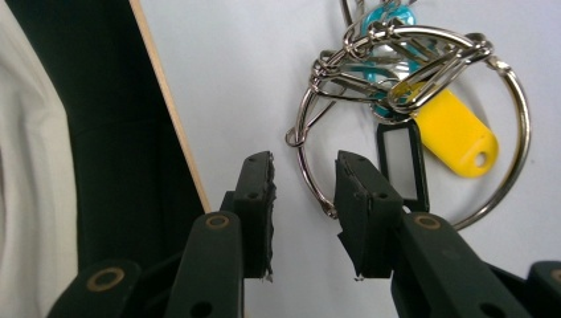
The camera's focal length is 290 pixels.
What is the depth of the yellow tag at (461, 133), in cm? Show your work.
Real span ~ 2.2 cm
Opposite edges: (438, 158), (477, 117)
Apparent span = sqrt((477 - 438)**2 + (158 - 117)**2) = 57 px
Depth = focal length * real span / apparent span = 290 * 2.2 / 57 = 11.2 cm
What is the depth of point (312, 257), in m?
0.14
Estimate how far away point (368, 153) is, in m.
0.13
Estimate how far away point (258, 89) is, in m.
0.14
